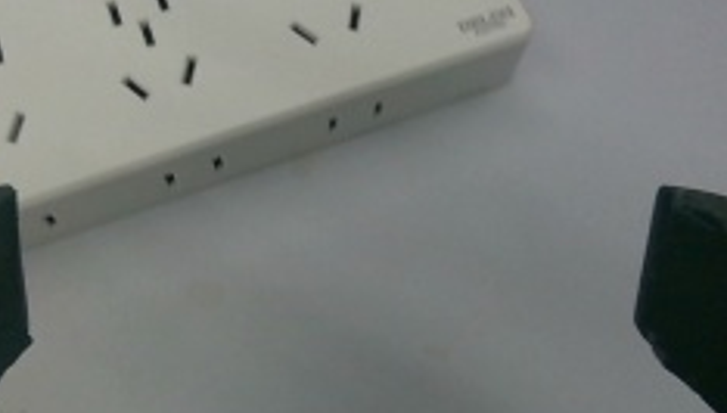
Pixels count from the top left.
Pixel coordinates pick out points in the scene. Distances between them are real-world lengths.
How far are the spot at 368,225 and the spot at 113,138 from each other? 6.8 cm
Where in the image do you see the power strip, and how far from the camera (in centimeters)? 107,63, 15.9 cm
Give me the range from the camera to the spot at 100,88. 15.7 cm
